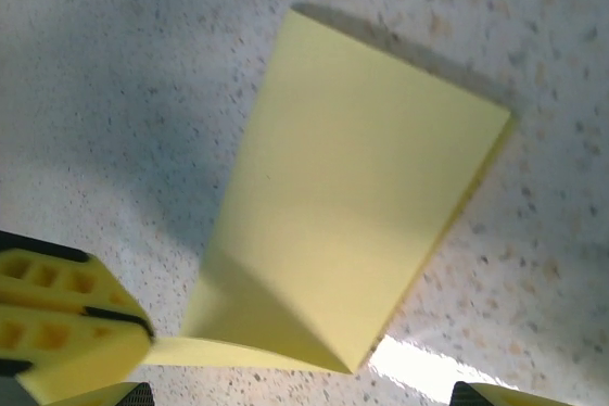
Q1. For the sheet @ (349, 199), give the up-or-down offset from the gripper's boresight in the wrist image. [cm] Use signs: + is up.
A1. 2.2

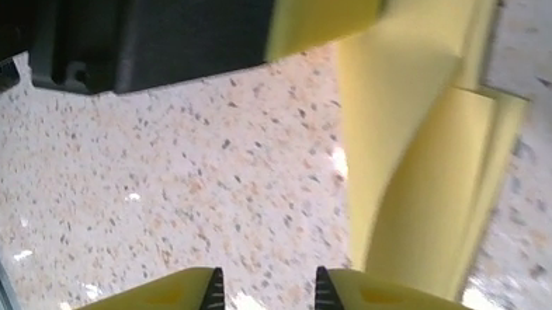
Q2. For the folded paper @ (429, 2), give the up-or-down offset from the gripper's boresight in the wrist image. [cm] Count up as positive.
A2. 3.0

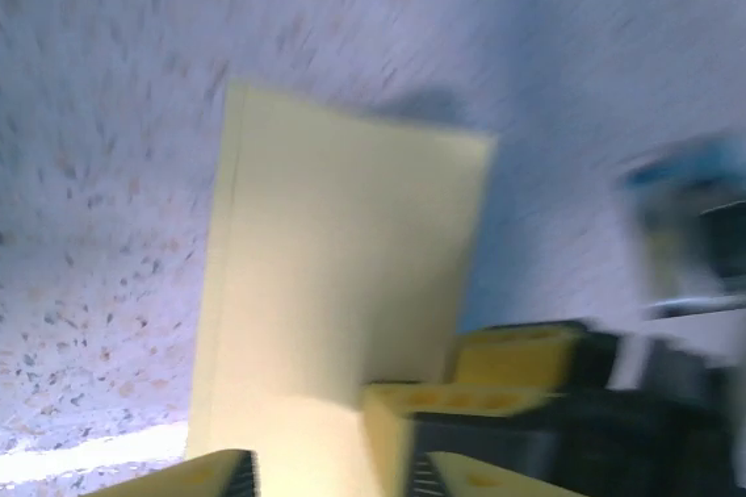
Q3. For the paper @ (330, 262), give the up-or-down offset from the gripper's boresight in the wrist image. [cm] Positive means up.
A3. 0.4

